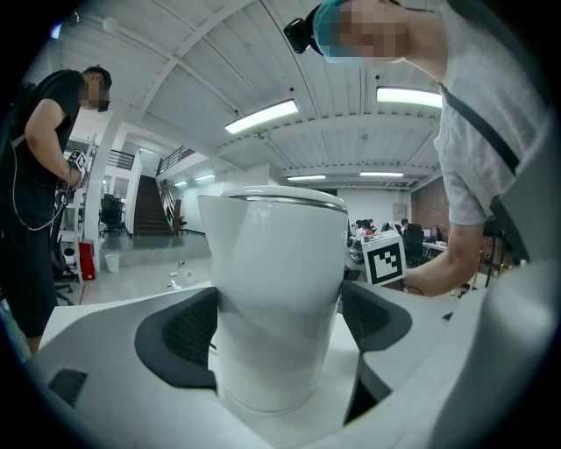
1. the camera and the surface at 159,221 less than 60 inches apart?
No
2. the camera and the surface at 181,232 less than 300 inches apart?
Yes
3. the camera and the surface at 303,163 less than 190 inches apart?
Yes
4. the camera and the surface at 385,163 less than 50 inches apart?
No
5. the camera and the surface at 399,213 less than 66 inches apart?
No
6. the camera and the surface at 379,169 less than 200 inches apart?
Yes
